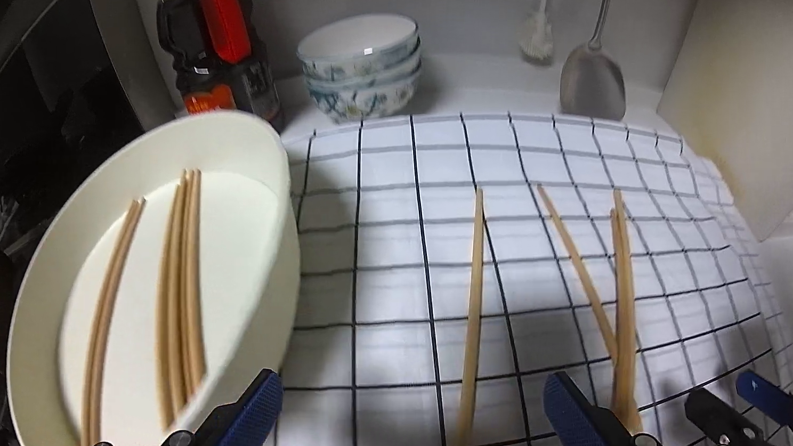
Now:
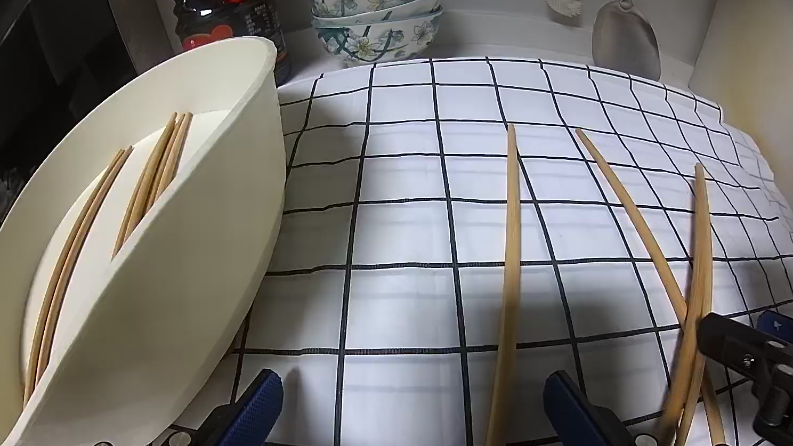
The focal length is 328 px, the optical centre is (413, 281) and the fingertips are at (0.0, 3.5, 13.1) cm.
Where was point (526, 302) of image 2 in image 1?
[484, 346]
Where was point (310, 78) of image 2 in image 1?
[304, 135]
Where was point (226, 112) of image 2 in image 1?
[235, 175]
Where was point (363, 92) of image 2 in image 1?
[353, 157]
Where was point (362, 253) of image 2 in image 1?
[361, 312]
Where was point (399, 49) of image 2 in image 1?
[383, 109]
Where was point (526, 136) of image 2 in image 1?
[492, 197]
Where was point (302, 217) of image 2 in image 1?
[313, 280]
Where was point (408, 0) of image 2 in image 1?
[391, 65]
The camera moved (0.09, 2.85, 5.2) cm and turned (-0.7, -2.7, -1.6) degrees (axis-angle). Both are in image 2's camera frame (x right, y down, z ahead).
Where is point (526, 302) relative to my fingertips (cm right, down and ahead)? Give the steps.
In image 1: (484, 346)
Lens distortion: small
With the camera's turn undone = (484, 346) rotated by (0.7, 2.7, 1.6) degrees = (498, 345)
Disparity in y = 345 − 302 = 43 px
Pixels from centre = 345 − 281 = 64 px
Depth = (focal length × move down − pixels from centre × move ahead) / disparity = (328 × 2.85 − 64 × 5.2) / 43 = (934.8 − 332.8) / 43 = 602 / 43 = 14.0 cm
Right of the camera ≈ 5.1 cm
Down from the camera ≈ 0.9 cm
Offset = (right, down, depth) − fingertips = (5.1, 0.9, 14.0) − (0.0, 3.5, 13.1) = (5.1, -2.6, 0.9) cm
Is that point where the fingertips would close? no
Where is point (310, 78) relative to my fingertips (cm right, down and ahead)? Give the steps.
In image 1: (304, 135)
Lens distortion: too large to triangulate
Estimated depth ≈ 22.8 cm
Right of the camera ≈ -8.7 cm
Down from the camera ≈ -17.1 cm
Offset = (right, down, depth) − fingertips = (-8.7, -17.1, 22.8) − (0.0, 3.5, 13.1) = (-8.7, -20.6, 9.7) cm
Is that point where the fingertips would close? no
